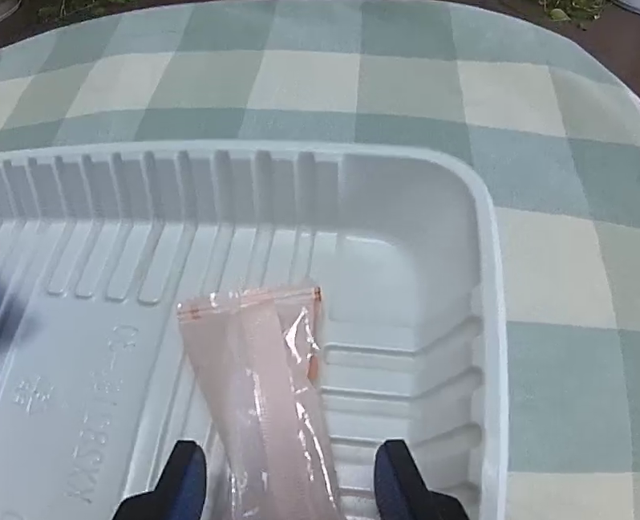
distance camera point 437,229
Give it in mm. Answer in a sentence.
The range from the camera to point 437,229 is 173 mm.
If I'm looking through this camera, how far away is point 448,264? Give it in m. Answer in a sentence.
The depth of point 448,264 is 0.167 m.
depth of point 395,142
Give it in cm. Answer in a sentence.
The distance between the lens and point 395,142 is 20.9 cm.
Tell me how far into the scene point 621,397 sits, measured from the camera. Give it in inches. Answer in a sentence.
The camera sees point 621,397 at a depth of 5.5 in.
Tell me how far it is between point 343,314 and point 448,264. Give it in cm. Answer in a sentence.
The direct distance between point 343,314 and point 448,264 works out to 4.1 cm.
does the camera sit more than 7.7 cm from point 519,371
Yes.
